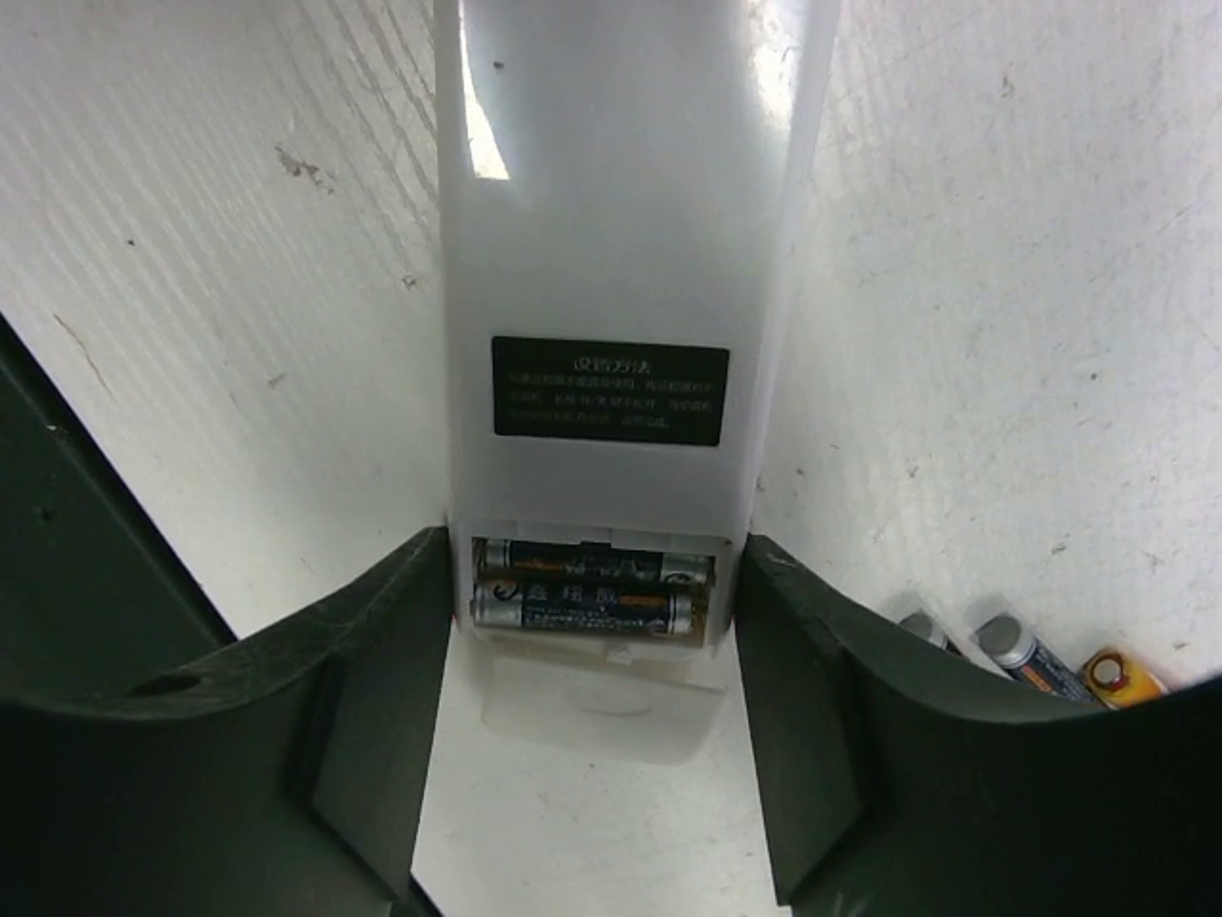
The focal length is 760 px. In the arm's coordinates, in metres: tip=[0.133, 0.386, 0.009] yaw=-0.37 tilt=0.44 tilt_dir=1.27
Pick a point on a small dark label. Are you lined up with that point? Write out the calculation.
Small dark label: pixel (562, 390)
Where the gripper would land: (592, 550)
Gap right in the image ≈ -0.004 m
Gap up in the image ≈ 0.038 m
Image right, in the arm's axes = (cos(yaw), sin(yaw)) = (cos(-0.37), sin(-0.37)) = (0.932, -0.362)
Image up, in the arm's axes = (-sin(yaw), cos(yaw)) = (0.362, 0.932)
Move = gap right · image right + gap up · image up = -0.004 · (0.932, -0.362) + 0.038 · (0.362, 0.932) = (0.010, 0.037) m
New position = tip + move = (0.133, 0.386) + (0.010, 0.037) = (0.143, 0.423) m
Length of the move = √(0.010² + 0.037²) = 0.038 m
Lined up (within 0.02 m)? 0.038 ≥ 0.02, so no
